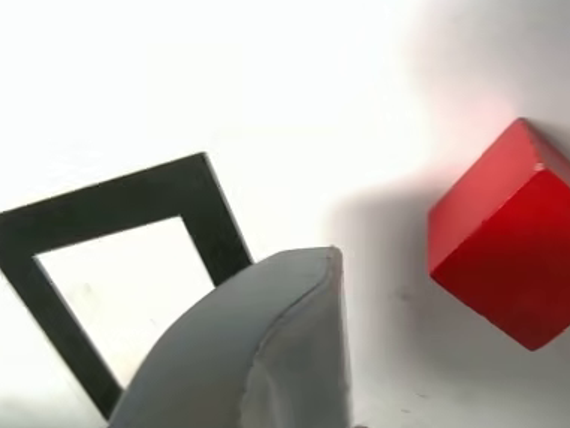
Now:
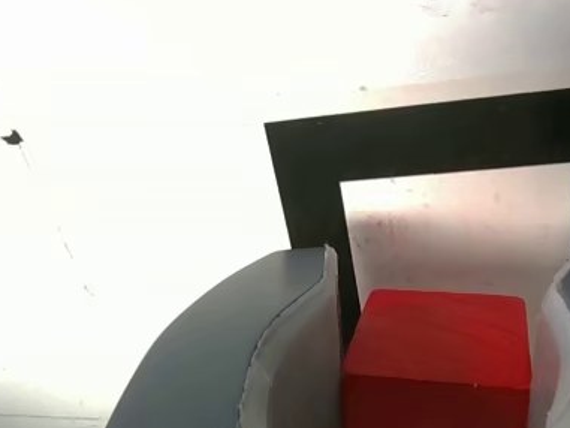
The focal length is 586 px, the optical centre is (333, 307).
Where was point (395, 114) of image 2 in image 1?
[49, 203]
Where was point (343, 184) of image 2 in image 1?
[37, 256]
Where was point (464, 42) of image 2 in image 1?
[69, 149]
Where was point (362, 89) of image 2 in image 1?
[21, 189]
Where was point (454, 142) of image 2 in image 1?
[95, 215]
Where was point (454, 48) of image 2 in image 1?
[65, 154]
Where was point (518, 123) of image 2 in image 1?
[129, 196]
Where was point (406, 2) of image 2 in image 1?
[20, 129]
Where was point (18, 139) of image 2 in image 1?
out of view
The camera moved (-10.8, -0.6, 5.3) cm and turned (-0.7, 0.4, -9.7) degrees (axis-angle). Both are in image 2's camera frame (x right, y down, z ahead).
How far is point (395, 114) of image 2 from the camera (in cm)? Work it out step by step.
In image 1: (49, 203)
Lens distortion: small
Corrected for the turn = (49, 203) rotated by (0.7, -0.4, 9.7) degrees = (66, 148)
Disparity in x = 66 - 395 = -329 px
Pixels from centre = 66 - 333 = -267 px
Depth = (focal length * move right - pixels from centre * move ahead) / disparity = (586 * (-10.8) - (-267) * 5.3) / (-329) = (-6328.8 - (-1415.1)) / (-329) = -4913.7 / (-329) = 14.9 cm
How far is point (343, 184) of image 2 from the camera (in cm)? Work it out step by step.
In image 1: (37, 256)
Lens distortion: small
Corrected for the turn = (37, 256) rotated by (0.7, -0.4, 9.7) degrees = (45, 199)
Disparity in x = 45 - 343 = -298 px
Pixels from centre = 45 - 333 = -288 px
Depth = (focal length * move right - pixels from centre * move ahead) / disparity = (586 * (-10.8) - (-288) * 5.3) / (-298) = (-6328.8 - (-1526.4)) / (-298) = -4802.4 / (-298) = 16.1 cm
